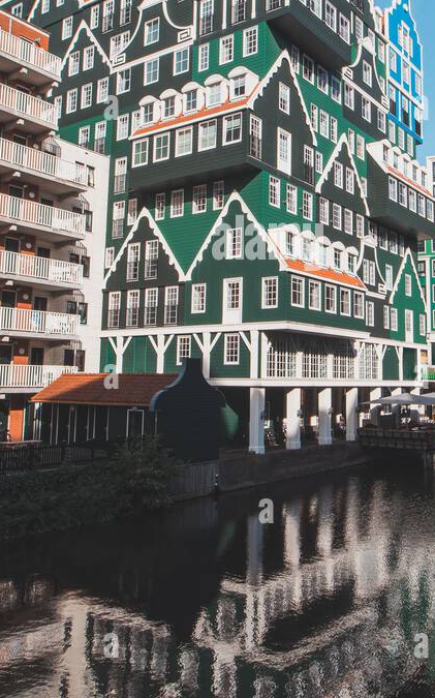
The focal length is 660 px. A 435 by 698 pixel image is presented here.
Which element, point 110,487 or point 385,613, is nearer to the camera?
point 385,613

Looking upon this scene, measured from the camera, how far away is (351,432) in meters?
45.1

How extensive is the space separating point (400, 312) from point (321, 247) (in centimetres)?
1499

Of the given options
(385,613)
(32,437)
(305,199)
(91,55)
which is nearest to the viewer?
(385,613)

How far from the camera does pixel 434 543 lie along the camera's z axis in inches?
881

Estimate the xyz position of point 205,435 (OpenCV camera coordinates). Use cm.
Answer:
(-49, 382, 3065)

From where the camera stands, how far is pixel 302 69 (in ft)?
132

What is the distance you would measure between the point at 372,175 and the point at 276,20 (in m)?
15.4

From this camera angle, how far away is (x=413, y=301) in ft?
180

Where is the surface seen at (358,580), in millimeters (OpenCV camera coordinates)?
(3820, 6149, 18191)

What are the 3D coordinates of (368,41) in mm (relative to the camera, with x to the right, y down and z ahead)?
(11921, -24299, 49735)

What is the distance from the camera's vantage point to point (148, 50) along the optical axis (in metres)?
44.2

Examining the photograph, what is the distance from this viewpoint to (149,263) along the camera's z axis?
42.0 m

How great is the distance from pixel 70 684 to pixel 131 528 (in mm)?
11805

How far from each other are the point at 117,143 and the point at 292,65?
1383 centimetres

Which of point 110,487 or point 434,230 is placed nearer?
point 110,487

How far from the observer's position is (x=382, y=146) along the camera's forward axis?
48640 mm

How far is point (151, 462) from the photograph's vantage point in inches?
1026

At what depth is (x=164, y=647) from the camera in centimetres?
1369

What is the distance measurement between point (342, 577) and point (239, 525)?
6749 mm

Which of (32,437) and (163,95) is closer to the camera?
(32,437)

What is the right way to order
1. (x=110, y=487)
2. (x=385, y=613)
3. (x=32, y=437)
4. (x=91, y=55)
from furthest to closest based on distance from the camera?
(x=91, y=55), (x=32, y=437), (x=110, y=487), (x=385, y=613)

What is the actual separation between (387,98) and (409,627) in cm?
4789
